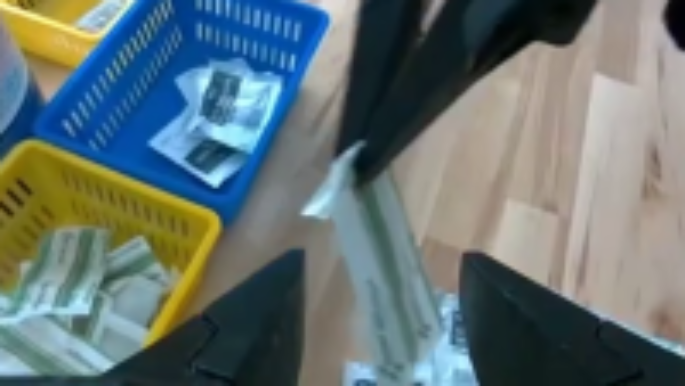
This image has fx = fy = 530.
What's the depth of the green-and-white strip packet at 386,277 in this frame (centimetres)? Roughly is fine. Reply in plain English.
The green-and-white strip packet at 386,277 sits about 13 cm away.
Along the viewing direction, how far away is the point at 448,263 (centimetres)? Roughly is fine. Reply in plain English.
Estimated at 32 cm.
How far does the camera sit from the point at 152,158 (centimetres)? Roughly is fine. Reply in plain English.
That's 33 cm.
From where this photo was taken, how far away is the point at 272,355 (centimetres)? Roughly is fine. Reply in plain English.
Close to 7 cm.
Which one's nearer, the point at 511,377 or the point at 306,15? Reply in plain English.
That's the point at 511,377.
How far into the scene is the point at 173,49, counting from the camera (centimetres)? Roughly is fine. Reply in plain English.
36 cm, roughly.
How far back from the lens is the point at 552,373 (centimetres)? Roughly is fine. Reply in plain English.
Looks like 7 cm.
